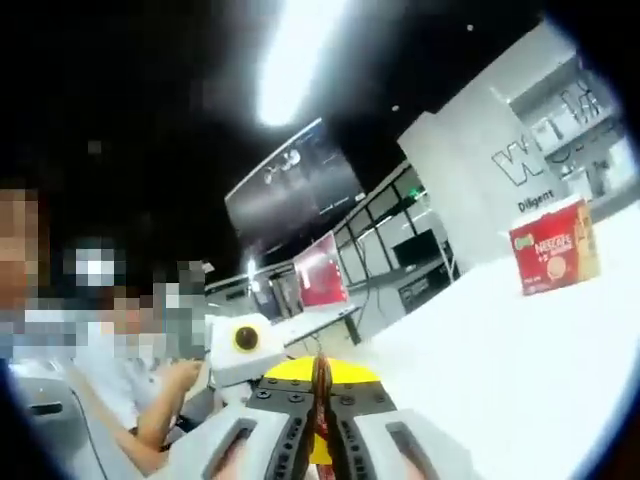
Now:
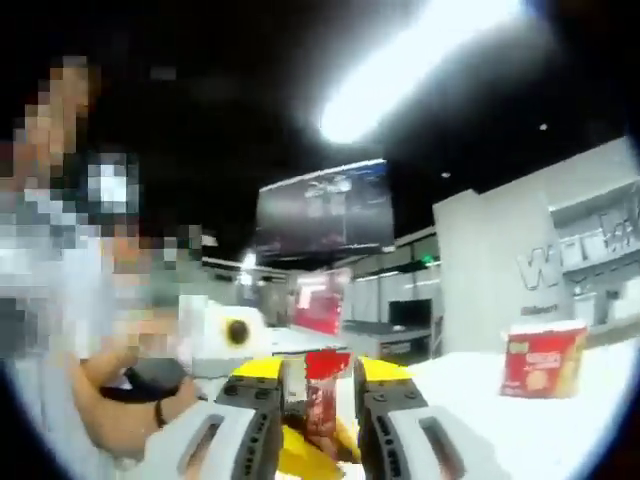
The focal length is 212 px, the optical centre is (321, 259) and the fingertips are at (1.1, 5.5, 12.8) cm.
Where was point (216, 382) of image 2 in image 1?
[238, 388]
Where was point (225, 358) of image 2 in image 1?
[241, 364]
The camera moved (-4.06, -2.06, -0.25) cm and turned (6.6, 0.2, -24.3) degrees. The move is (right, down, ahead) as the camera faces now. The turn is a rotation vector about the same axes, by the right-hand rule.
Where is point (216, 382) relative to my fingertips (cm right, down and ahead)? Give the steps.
Same point in image 1: (238, 388)
Lens distortion: too large to triangulate
Depth ≈ 14.1 cm
Right of the camera ≈ -8.9 cm
Down from the camera ≈ 10.4 cm
Offset = (right, down, depth) - fingertips = (-8.9, 10.4, 14.1) - (1.1, 5.5, 12.8) = (-10.0, 4.9, 1.3) cm
Between the fingers? no
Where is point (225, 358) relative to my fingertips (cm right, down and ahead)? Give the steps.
Same point in image 1: (241, 364)
Lens distortion: too large to triangulate
Depth ≈ 15.3 cm
Right of the camera ≈ -8.2 cm
Down from the camera ≈ 8.5 cm
Offset = (right, down, depth) - fingertips = (-8.2, 8.5, 15.3) - (1.1, 5.5, 12.8) = (-9.3, 3.0, 2.5) cm
Between the fingers? no
